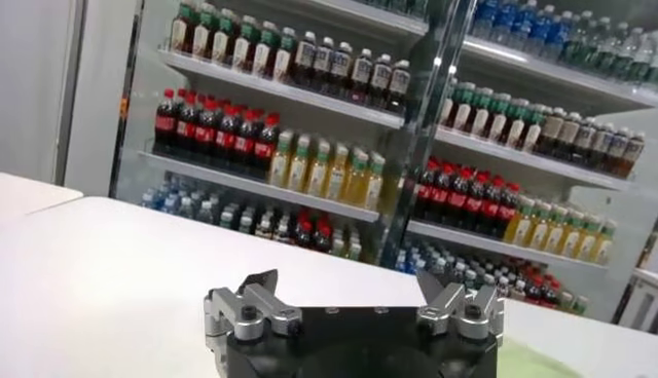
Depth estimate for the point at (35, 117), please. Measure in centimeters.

I'd estimate 170.7 cm.

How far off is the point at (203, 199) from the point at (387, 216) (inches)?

28.2 in

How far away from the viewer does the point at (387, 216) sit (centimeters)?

I'd estimate 122.1 cm.

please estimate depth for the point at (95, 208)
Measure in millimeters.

Maybe 486 mm.

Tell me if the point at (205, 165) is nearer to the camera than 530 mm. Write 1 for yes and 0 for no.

0

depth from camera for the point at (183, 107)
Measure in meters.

About 1.194 m.

